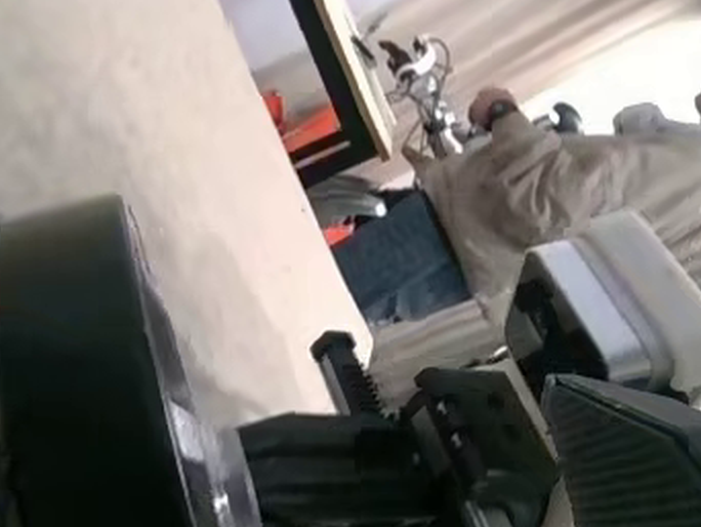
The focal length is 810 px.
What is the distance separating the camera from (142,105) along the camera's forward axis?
0.374 metres

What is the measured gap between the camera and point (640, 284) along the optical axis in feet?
0.581

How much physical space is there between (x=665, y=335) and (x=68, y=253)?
0.129m

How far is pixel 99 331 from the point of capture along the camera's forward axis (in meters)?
0.070

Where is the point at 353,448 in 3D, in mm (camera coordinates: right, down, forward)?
(0, 48, 206)

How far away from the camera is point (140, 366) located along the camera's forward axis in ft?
0.228

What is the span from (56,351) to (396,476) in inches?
5.85

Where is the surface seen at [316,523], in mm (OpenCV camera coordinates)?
(-8, 65, 197)

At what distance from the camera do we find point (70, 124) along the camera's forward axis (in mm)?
282

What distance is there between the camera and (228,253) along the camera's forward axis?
42.5cm

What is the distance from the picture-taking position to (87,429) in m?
0.065

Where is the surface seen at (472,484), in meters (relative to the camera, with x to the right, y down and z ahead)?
(0.029, 0.053, 0.195)

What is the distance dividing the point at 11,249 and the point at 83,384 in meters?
0.019

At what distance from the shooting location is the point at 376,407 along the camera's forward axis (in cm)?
24.8

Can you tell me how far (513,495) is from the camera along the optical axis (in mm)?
200
